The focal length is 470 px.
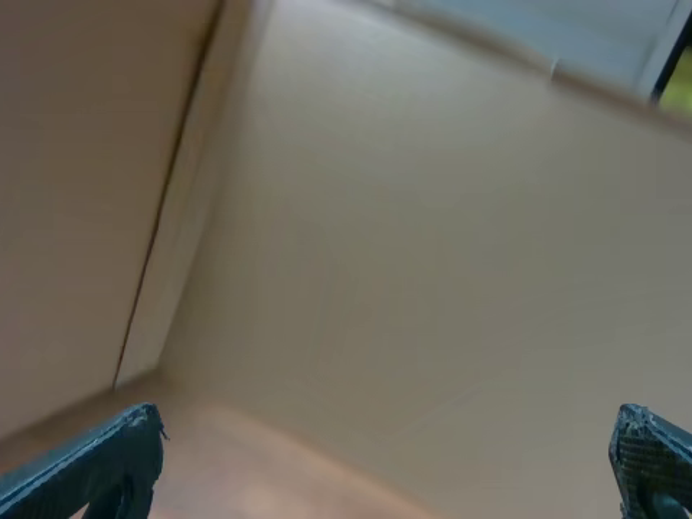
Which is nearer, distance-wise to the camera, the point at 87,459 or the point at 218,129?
the point at 87,459

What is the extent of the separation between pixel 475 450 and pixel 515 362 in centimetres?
17.8

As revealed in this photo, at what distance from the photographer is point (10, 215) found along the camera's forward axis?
0.592m

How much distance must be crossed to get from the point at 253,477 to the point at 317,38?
0.736m

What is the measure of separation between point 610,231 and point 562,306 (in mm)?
136

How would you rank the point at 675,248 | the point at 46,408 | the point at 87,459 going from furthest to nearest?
the point at 46,408 → the point at 675,248 → the point at 87,459

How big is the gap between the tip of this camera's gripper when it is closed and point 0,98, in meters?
0.609

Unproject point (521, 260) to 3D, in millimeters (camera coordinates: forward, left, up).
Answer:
(724, -280, -1)

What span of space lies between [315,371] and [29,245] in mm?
476

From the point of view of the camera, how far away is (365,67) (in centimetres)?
75.8

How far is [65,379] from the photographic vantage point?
2.561 feet

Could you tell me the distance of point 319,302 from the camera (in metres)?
0.847

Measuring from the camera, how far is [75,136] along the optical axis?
628 mm

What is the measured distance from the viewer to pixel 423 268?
0.777 meters

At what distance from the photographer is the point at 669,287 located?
658mm

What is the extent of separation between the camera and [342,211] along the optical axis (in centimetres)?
80.8

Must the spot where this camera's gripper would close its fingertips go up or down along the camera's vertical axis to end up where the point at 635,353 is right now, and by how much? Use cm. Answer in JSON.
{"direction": "down", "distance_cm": 11.4}

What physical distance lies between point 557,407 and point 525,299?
0.623 ft

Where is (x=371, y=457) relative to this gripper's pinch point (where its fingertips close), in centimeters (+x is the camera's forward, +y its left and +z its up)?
(76.7, -4.0, -33.3)

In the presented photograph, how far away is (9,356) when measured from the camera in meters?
0.670

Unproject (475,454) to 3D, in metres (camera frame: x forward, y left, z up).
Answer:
(0.797, -0.226, -0.342)

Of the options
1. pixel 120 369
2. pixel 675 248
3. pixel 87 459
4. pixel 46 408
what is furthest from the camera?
pixel 120 369

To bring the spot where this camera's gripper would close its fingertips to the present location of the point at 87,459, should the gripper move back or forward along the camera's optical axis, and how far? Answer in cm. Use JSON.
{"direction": "back", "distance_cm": 1.8}

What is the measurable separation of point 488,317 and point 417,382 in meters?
0.171

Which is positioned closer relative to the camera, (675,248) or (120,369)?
(675,248)

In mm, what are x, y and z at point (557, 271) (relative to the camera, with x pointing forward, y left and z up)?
(708, -333, -19)
